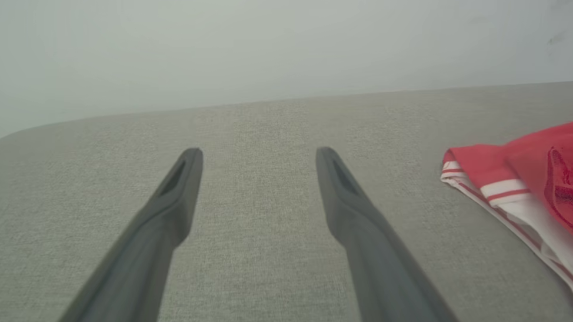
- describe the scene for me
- Two dark grey gripper fingers point out over a mostly empty grey fabric-like surface. A red and white striped cloth lies at the right edge, partly out of frame. A plain pale wall is behind.
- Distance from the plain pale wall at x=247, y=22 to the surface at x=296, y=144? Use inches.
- ~13.7 inches
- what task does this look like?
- Probably cloth handling, like picking up or folding
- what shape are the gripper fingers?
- They're long and slim, with narrow rounded tips.
